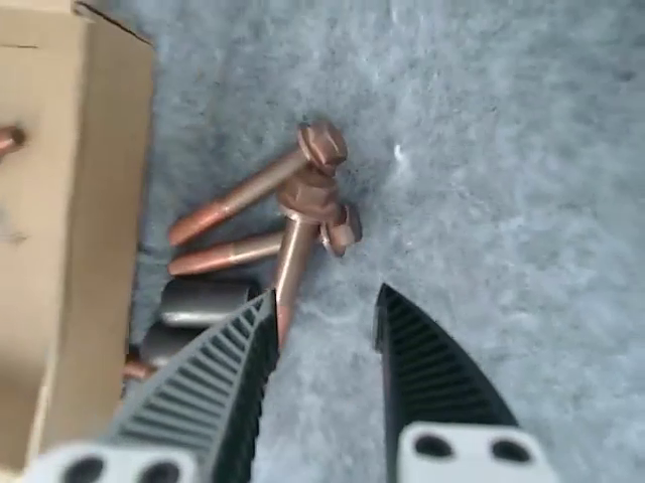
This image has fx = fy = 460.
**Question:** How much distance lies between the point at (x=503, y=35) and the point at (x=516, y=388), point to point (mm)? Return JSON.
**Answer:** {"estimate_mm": 134}

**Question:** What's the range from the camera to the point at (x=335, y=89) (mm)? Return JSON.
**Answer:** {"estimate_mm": 174}

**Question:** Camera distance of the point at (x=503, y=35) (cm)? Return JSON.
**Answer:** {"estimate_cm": 16.1}

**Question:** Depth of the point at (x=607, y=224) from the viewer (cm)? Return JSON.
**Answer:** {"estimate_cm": 16.7}

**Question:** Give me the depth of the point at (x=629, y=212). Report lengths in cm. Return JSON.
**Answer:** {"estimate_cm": 16.5}

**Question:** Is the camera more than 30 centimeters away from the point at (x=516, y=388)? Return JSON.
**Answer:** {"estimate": false}

